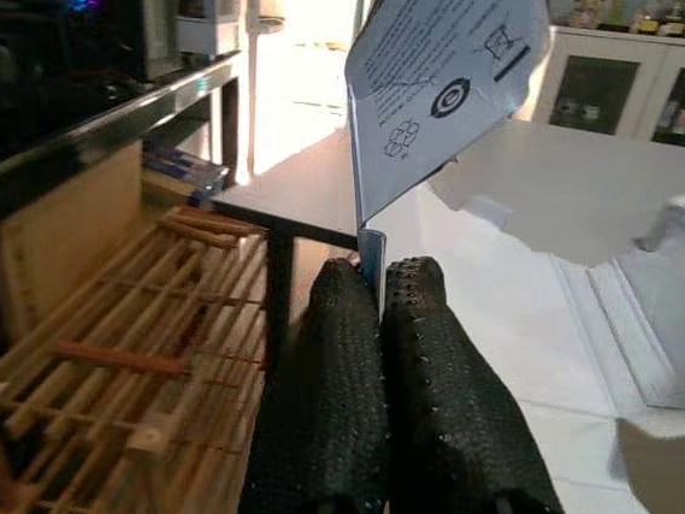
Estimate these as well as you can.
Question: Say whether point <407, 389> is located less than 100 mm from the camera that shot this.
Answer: Yes

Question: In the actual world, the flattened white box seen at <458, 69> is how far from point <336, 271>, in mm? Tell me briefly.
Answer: Roughly 47 mm.

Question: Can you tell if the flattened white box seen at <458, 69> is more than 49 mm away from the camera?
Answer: Yes

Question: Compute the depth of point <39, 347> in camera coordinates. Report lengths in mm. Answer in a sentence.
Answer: The depth is 633 mm.

